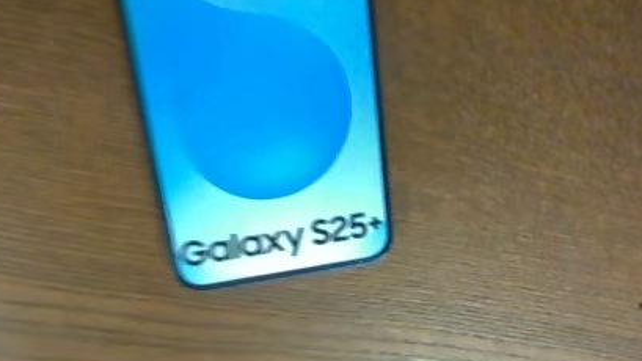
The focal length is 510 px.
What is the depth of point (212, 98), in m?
0.160
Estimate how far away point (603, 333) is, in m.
0.202
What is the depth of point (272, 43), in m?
0.157
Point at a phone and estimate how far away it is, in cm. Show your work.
Location: (251, 40)
Opposite edges: (145, 130), (378, 109)
Size in pixels = √((378 - 145)² + (130 - 109)²) = 234 px
Physical size ≈ 7.5 cm
Depth = focal length × physical size / size in pixels = 510 × 7.5 / 234 = 16.3 cm
